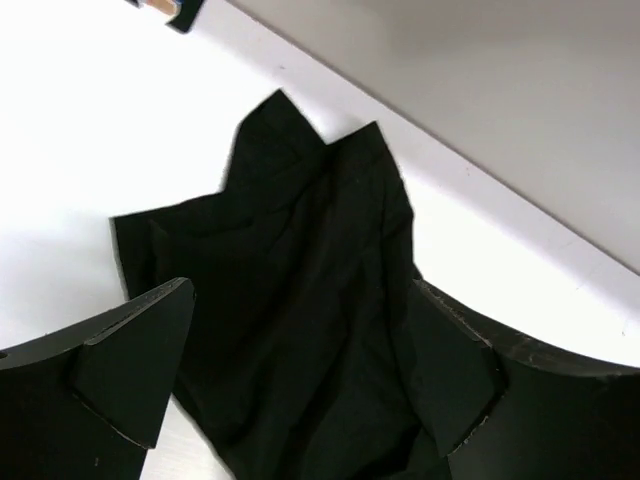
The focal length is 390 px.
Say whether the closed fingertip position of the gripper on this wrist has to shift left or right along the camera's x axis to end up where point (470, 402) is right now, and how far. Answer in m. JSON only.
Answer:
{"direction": "right", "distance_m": 0.041}

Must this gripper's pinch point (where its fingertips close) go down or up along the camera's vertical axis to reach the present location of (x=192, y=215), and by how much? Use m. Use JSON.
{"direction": "up", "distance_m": 0.037}

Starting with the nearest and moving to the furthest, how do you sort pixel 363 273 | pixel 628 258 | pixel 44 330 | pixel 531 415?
1. pixel 531 415
2. pixel 44 330
3. pixel 363 273
4. pixel 628 258

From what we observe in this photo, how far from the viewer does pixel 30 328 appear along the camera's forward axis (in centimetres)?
26.2

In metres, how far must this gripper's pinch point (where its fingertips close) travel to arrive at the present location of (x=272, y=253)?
0.156

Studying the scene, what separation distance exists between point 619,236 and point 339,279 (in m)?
0.293

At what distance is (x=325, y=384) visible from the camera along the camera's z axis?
31.9 centimetres

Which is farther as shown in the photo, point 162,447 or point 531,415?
point 162,447

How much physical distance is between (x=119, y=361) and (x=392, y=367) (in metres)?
0.281

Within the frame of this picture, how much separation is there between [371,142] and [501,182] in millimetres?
142

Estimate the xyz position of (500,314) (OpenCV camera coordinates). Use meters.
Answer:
(0.183, 0.069, 0.380)

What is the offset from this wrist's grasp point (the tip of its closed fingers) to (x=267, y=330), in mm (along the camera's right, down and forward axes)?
(-29, 50, 153)

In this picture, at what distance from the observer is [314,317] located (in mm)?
311

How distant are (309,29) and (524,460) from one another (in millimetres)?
301

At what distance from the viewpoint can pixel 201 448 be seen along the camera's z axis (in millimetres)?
304

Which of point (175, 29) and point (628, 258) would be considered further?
point (628, 258)

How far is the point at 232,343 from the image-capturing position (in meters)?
0.295

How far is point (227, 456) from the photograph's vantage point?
297 mm

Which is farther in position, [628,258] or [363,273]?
[628,258]

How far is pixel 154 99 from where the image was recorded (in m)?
0.271

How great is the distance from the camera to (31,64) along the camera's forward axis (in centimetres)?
24.9

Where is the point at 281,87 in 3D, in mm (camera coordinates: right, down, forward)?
(-23, -118, 296)

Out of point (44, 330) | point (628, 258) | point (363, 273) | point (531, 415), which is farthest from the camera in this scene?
point (628, 258)

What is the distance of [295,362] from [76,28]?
0.279m

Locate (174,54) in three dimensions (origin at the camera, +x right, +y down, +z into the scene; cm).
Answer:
(-9.6, -13.2, 27.2)

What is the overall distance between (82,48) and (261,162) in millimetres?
138

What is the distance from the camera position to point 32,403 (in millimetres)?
66
